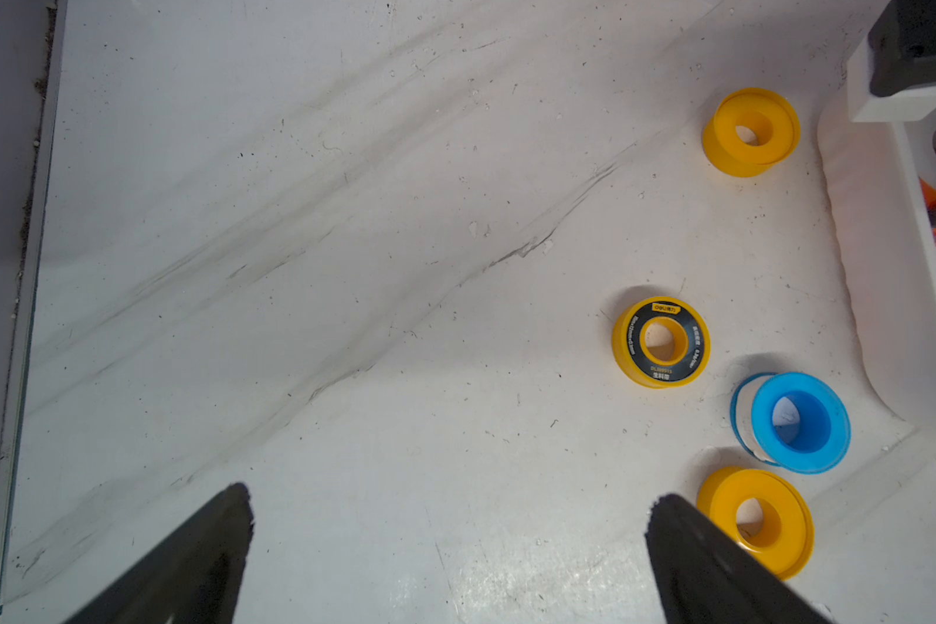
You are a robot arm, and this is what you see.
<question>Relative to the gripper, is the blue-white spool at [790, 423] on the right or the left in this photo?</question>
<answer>right</answer>
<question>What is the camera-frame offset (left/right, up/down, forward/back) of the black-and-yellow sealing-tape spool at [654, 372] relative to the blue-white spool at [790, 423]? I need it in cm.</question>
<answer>8.9 centimetres to the left, 3.1 centimetres up, 0.4 centimetres back</answer>
